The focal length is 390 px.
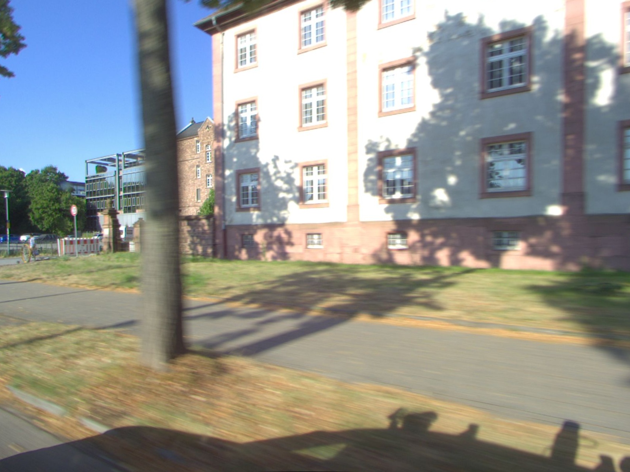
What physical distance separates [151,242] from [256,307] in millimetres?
3790

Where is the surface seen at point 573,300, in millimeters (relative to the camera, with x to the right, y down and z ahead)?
(4492, 1084, 6842)

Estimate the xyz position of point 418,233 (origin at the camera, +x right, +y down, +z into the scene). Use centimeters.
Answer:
(390, -7, 1470)

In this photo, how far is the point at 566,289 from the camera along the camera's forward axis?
7537 millimetres

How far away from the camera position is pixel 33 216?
71.6 metres

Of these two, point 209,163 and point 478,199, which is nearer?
point 478,199

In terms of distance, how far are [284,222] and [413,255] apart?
612 centimetres

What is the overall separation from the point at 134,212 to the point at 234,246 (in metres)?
62.5

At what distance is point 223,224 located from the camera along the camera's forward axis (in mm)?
19645

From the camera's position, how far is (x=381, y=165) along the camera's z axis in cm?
1548

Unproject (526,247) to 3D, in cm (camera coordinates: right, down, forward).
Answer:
(694, 36, 1292)

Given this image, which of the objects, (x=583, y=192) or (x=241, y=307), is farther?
(x=583, y=192)

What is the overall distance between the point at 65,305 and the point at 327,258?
34.7 ft

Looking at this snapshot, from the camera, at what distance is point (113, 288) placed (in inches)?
382

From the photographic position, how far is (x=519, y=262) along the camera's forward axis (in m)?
13.0

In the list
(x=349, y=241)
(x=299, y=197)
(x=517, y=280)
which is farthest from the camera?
(x=299, y=197)

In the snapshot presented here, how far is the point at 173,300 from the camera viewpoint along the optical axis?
3.62 meters

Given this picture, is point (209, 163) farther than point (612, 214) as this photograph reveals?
Yes

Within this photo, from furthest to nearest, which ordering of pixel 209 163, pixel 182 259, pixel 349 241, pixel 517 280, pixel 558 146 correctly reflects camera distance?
pixel 209 163, pixel 349 241, pixel 558 146, pixel 517 280, pixel 182 259

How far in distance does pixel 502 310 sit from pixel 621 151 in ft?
29.3

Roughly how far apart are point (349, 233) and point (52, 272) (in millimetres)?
11019

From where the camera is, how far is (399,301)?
702 cm

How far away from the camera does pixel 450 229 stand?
1412 cm
